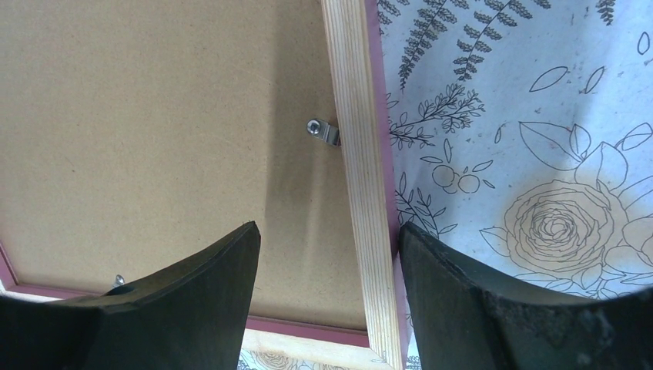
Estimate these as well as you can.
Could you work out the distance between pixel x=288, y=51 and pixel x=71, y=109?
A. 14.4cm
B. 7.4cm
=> A. 14.4cm
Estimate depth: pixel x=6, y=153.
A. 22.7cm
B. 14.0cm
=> A. 22.7cm
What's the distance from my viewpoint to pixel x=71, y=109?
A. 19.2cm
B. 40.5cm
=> A. 19.2cm
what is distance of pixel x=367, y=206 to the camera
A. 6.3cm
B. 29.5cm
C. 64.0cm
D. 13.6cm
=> D. 13.6cm
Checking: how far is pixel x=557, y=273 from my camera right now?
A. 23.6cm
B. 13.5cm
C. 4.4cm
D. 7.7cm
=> B. 13.5cm
